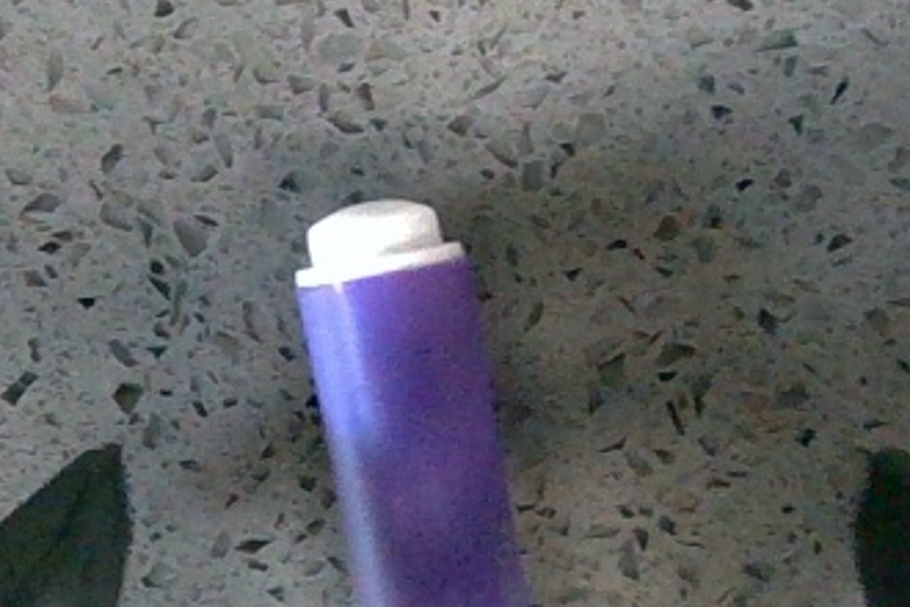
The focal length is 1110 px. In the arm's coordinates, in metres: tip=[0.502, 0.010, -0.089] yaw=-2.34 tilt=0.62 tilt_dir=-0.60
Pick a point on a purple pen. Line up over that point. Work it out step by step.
Purple pen: at (426, 555)
Where the gripper would land: (476, 496)
Error right in the picture ≈ -0.004 m
Error up in the picture ≈ -0.005 m
Picture right, in the arm's axes = (cos(yaw), sin(yaw)) = (cos(-2.34), sin(-2.34)) = (-0.696, -0.718)
Picture up, in the arm's axes = (-sin(yaw), cos(yaw)) = (0.718, -0.696)
Move = error right * picture right + error up * picture up = -0.004 * (-0.696, -0.718) + (-0.005) * (0.718, -0.696) = (-0.001, 0.006) m
Goal = tip + move = (0.502, 0.010) + (-0.001, 0.006) = (0.501, 0.016) m
Distance to move = sqrt((-0.001)^2 + 0.006^2) = 0.006 m
Lined up already (within 0.02 m)? 0.006 < 0.02, so yes
